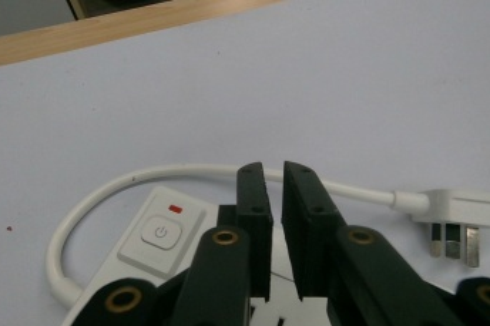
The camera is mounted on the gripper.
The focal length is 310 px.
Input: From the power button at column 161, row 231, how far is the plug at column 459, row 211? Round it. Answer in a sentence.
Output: The distance from the power button at column 161, row 231 to the plug at column 459, row 211 is 14 centimetres.
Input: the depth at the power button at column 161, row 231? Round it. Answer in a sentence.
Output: The camera sees the power button at column 161, row 231 at a depth of 15 centimetres.
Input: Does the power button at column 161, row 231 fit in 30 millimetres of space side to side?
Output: yes
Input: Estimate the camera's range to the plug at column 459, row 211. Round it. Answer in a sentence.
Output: In camera coordinates, the plug at column 459, row 211 has a depth of 15 centimetres.
